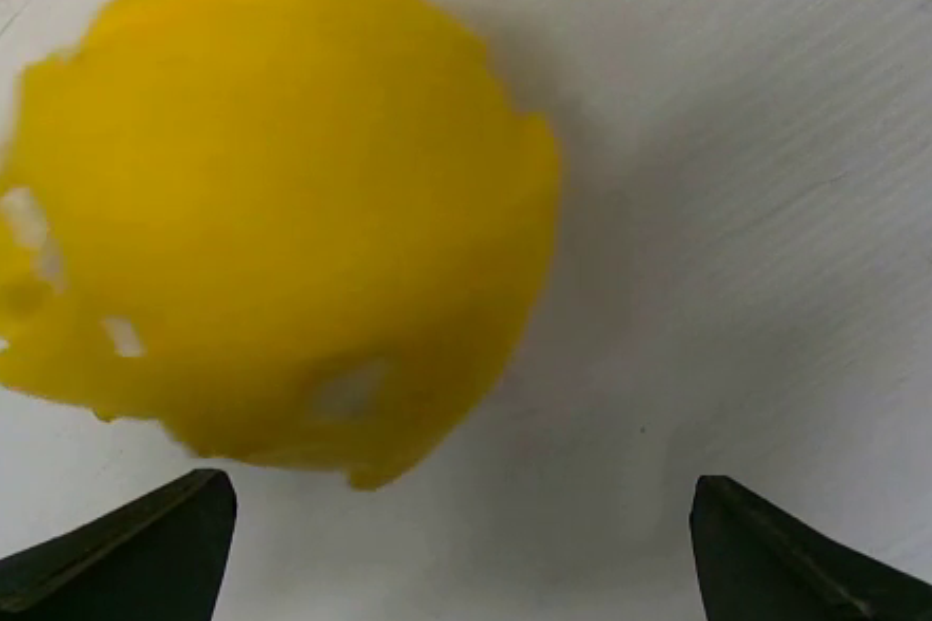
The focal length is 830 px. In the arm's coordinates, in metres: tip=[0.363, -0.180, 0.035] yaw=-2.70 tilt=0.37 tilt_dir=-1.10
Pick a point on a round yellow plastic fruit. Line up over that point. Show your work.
Round yellow plastic fruit: pixel (261, 201)
Where the gripper would land: (461, 437)
Offset right in the picture ≈ -0.028 m
Offset up in the picture ≈ 0.053 m
Picture right, in the arm's axes = (cos(yaw), sin(yaw)) = (cos(-2.70), sin(-2.70)) = (-0.904, -0.427)
Picture up, in the arm's axes = (-sin(yaw), cos(yaw)) = (0.427, -0.904)
Move = offset right × picture right + offset up × picture up = -0.028 × (-0.904, -0.427) + 0.053 × (0.427, -0.904) = (0.048, -0.036) m
New position = tip + move = (0.363, -0.180) + (0.048, -0.036) = (0.411, -0.216) m
Length of the move = √(0.048² + (-0.036)²) = 0.060 m
Lined up already (within 0.02 m)? 0.060 ≥ 0.02, so no
